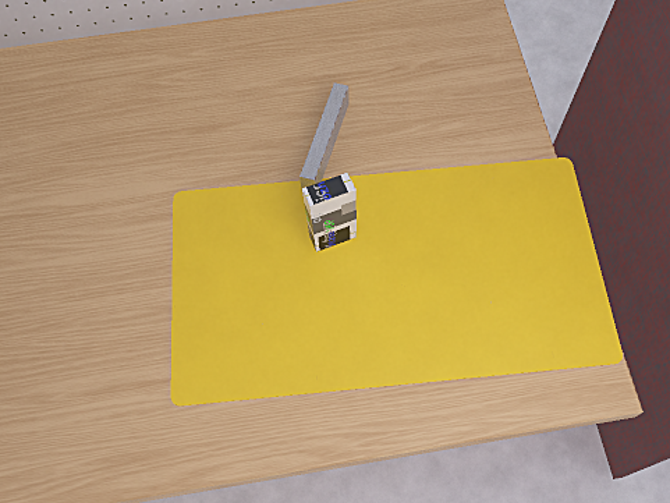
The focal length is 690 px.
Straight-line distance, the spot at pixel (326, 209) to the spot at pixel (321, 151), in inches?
5.0 inches
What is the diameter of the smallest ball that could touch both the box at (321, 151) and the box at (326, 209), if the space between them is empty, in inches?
2.0 inches
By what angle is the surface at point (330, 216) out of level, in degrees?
90°
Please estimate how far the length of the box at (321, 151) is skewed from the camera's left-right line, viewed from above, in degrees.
73°
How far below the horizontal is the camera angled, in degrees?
64°
